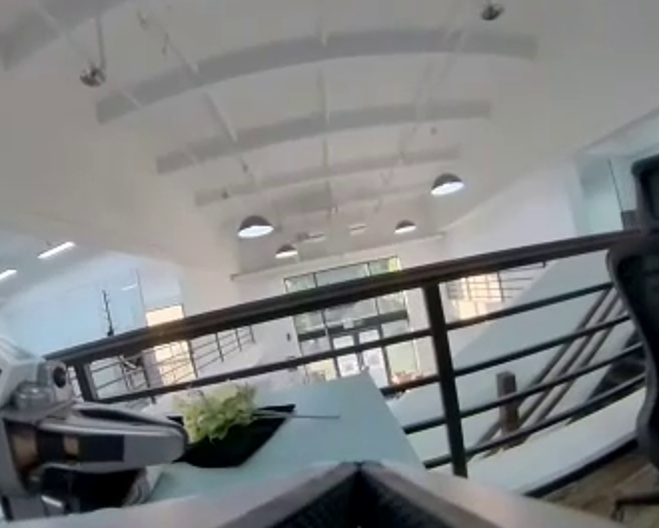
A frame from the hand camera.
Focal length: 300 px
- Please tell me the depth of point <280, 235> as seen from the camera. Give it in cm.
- 655.3 centimeters
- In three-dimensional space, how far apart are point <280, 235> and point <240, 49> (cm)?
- 400.0 centimeters
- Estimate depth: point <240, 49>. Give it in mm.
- 2915 millimeters
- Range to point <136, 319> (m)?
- 5.226 meters
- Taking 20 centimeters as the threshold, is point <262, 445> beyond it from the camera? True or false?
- true
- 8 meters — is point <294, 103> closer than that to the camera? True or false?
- true
